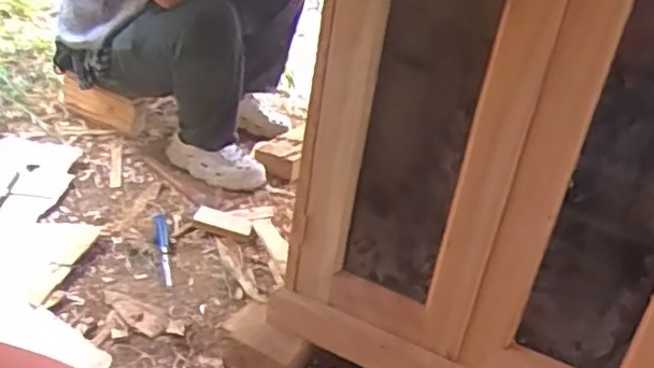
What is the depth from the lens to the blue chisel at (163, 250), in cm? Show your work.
Edges: (159, 213), (167, 287)
True span across the line of sight ≈ 15.0 cm
Apparent span = √((167 - 159)² + (287 - 213)²) = 74 px
Focal length ≈ 700 px
Distance = focal length × true span / apparent span = 700 × 15.0 / 74 = 141.9 cm
